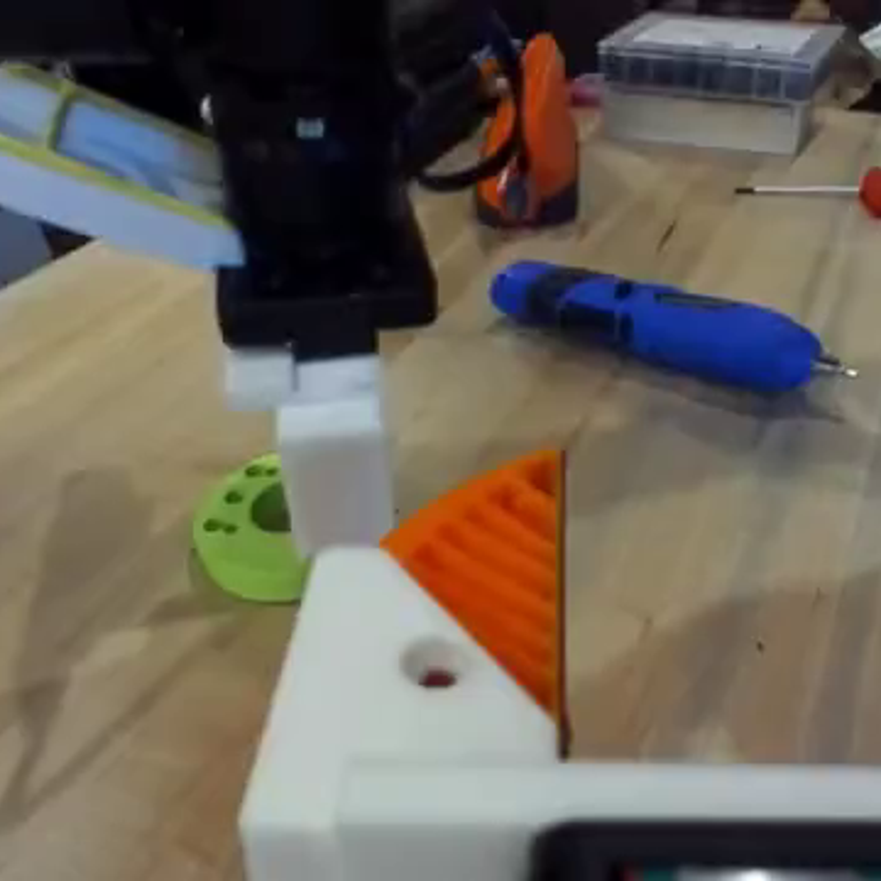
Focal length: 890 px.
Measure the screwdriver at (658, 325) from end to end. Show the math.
Physical size ≈ 22.0 cm
Edge pixels: (494, 287), (851, 370)
Apparent size = sqrt((851 - 494)^2 + (370 - 287)^2) = 367 px
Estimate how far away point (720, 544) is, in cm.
40.9
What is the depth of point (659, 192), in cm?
74.0
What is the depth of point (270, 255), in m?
0.269
